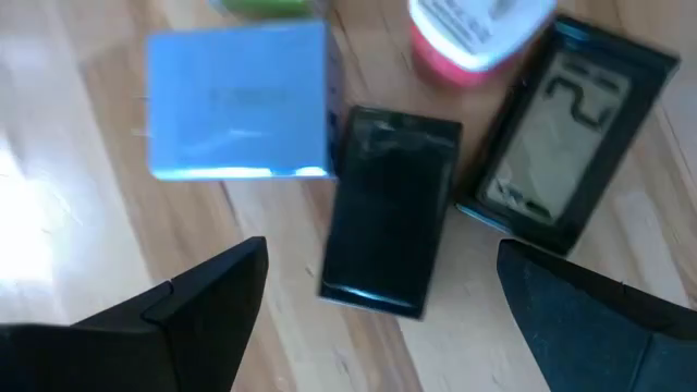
Give the depth of the spot at pixel (464,66) relative to the camera. It's 0.089 metres away.
In this picture, how far from the camera is the black block located at (390,209)? Maybe 0.107 metres.
What's the camera's distance to the spot at pixel (58,223)? I'd say 0.148 metres.
Can you tell how far the spot at pixel (460,89) is from the camera? 0.118 metres.
Can you tell how far the spot at pixel (597,159) is from the camera? Its depth is about 0.100 metres.
Do you think the spot at pixel (133,291) or the spot at pixel (380,21) is closer to the camera? The spot at pixel (380,21) is closest.
what depth is the spot at pixel (120,213) at Somewhere near 0.142 metres.
